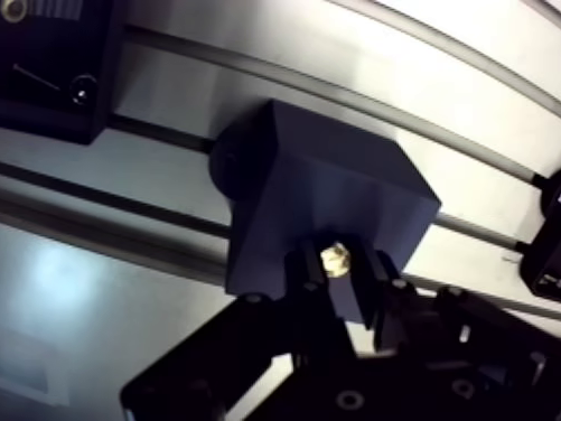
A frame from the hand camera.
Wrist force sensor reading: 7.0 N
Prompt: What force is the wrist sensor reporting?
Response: The wrist sensor is reporting a force of 7.0 N.

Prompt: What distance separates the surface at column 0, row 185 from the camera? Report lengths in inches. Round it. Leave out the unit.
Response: 9

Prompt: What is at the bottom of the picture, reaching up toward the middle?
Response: A black robot gripper

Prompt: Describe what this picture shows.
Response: A black gripper reaches toward a dark blue boxy object with a small shiny gold-coloured piece in front of it, against a pale surface crossed by dark grooves or rails.

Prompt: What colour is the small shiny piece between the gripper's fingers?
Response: Gold

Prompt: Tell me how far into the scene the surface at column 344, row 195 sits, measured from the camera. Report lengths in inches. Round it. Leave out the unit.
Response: 7

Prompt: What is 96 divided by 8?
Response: 12

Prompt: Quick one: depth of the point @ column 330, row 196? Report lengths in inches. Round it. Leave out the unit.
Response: 7

